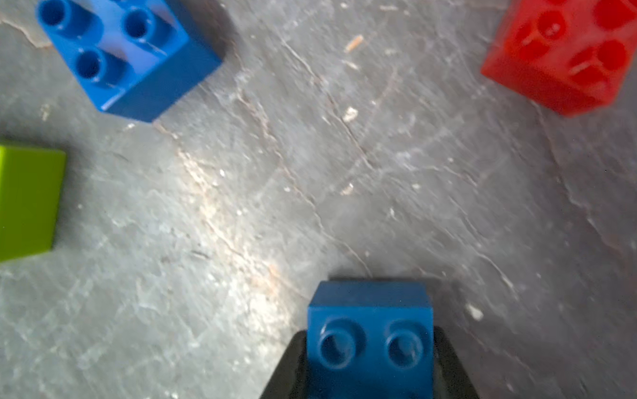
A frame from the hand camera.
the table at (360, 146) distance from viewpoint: 10.2 cm.
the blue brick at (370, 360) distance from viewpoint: 8.1 cm.
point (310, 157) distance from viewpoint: 10.5 cm.
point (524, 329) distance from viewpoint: 9.6 cm.
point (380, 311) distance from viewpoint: 8.1 cm.
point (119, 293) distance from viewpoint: 11.9 cm.
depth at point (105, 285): 12.0 cm.
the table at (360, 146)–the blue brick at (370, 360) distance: 5.7 cm.
